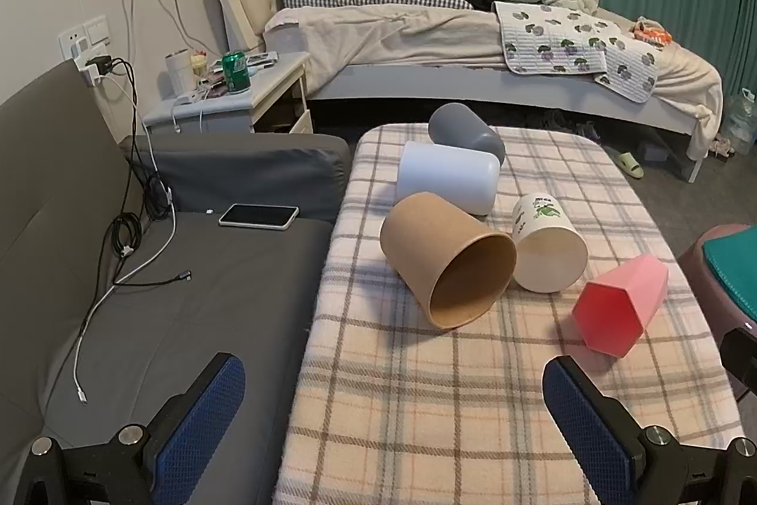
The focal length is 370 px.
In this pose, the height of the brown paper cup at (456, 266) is 3.3 inches.
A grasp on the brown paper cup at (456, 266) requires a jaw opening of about 2.9 inches.
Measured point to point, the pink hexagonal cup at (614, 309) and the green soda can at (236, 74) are 37.0 inches apart.
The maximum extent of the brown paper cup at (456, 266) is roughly 4.5 inches.
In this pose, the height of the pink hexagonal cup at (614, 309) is 2.6 inches.
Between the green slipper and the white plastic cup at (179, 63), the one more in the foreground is the white plastic cup.
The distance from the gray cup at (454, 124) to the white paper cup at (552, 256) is 8.9 inches.
